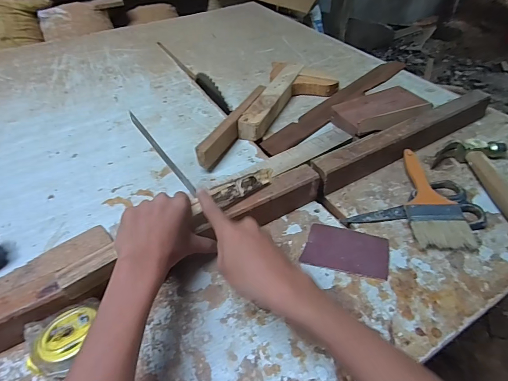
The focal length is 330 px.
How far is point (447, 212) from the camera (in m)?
0.461
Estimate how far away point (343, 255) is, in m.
0.423
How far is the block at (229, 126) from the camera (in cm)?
61.3
